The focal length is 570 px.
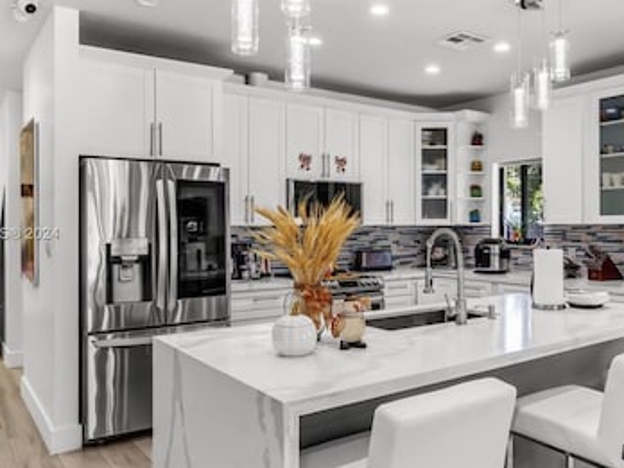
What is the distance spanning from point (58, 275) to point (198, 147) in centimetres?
124

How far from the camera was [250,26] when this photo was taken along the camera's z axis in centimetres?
210

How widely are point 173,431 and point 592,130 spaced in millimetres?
3894

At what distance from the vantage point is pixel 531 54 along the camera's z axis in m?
4.30

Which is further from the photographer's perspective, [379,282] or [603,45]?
[379,282]

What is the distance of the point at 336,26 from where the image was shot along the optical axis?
3907 mm

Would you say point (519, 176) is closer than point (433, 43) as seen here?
No

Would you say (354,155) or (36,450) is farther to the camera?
(354,155)

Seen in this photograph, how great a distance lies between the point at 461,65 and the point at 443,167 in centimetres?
133

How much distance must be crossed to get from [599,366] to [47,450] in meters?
3.31

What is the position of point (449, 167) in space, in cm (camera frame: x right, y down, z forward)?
(144, -69, 580)

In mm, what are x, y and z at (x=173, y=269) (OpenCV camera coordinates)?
(-892, 239, 4030)

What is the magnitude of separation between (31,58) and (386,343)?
3.81 m

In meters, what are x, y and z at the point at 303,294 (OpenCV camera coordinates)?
(-0.02, 0.21, 1.98)

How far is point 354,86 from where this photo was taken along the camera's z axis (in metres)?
5.63

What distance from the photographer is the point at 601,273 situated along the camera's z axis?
443cm

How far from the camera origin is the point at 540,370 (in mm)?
2359

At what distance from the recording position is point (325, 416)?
6.10ft

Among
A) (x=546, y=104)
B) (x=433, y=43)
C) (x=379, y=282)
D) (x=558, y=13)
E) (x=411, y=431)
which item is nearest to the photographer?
(x=411, y=431)

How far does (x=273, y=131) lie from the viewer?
5051mm

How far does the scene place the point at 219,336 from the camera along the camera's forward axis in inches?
88.2

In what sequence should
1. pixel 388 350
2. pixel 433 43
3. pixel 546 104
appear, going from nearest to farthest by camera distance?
1. pixel 388 350
2. pixel 546 104
3. pixel 433 43

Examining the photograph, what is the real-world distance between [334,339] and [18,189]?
4.30 meters
